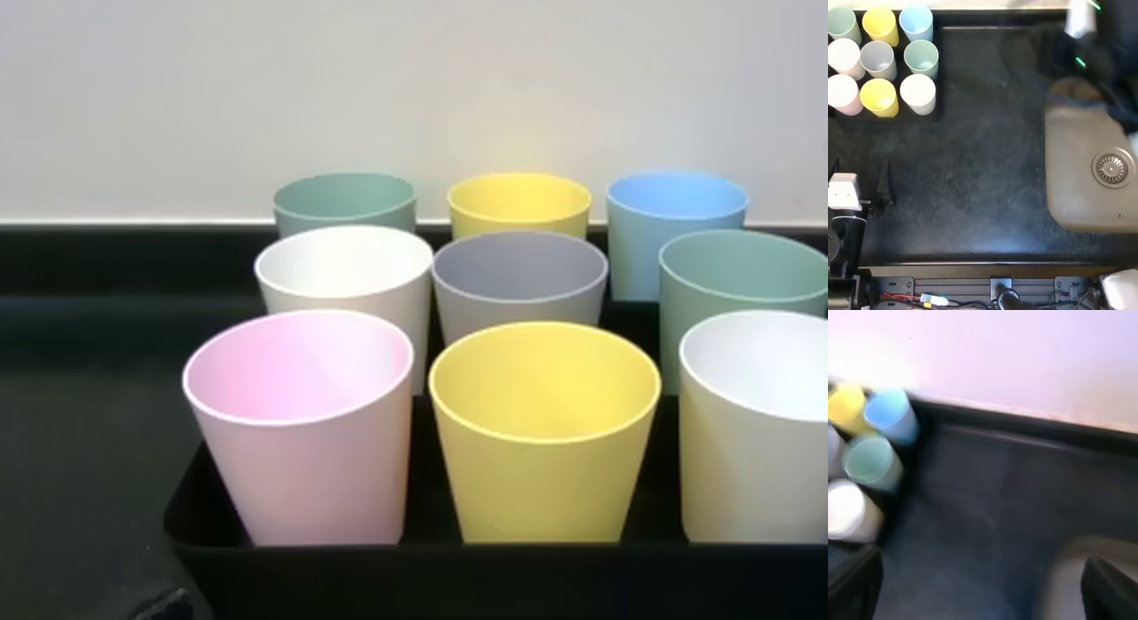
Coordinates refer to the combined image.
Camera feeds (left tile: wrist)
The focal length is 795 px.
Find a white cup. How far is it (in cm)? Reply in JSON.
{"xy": [789, 423], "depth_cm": 24.3}
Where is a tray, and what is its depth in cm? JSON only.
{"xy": [528, 572], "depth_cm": 26.7}
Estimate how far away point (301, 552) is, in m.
0.26
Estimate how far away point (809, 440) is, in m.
0.25
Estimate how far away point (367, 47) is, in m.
0.42
